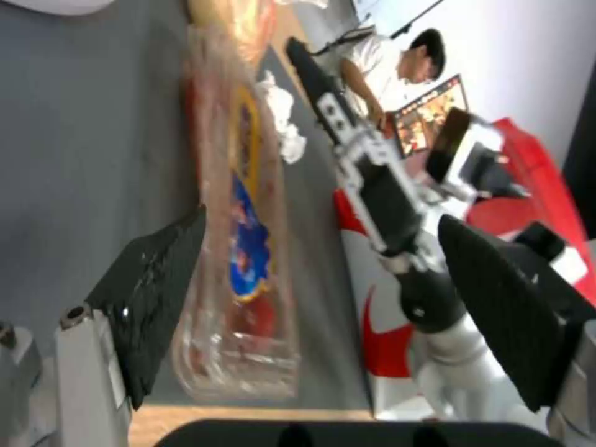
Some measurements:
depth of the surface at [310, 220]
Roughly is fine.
Approximately 41 centimeters.
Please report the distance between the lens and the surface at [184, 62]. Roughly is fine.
Maybe 24 centimeters.
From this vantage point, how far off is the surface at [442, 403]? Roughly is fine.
Estimated at 25 centimeters.
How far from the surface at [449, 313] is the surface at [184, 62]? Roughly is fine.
Approximately 25 centimeters.
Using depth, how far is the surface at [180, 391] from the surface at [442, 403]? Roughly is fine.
I get 22 centimeters.
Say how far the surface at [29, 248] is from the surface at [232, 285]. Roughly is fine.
That's roughly 9 centimeters.
